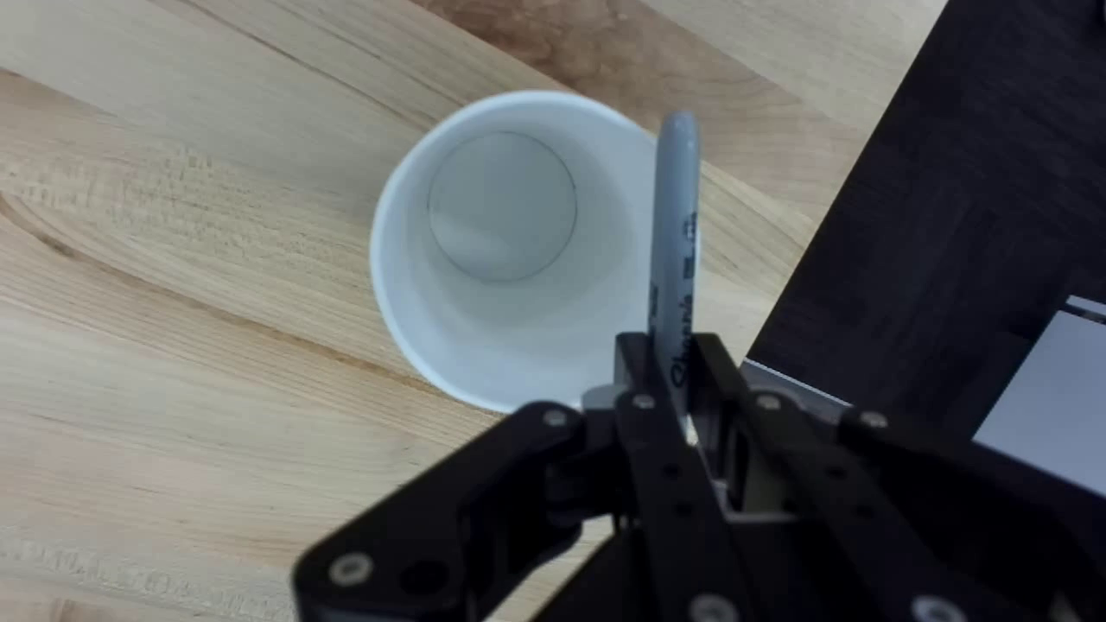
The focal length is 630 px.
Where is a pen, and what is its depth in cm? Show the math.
Location: (675, 230)
Edges: (651, 262), (696, 264)
Size in the image = √((696 - 651)² + (264 - 262)²) = 45 px
Physical size ≈ 1.1 cm
Distance = focal length · physical size / size in the image = 630 · 1.1 / 45 = 15.4 cm
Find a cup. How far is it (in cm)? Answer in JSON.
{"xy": [518, 328], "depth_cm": 23.6}
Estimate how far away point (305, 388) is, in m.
0.277
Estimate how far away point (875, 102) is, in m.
0.291
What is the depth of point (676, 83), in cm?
27.0
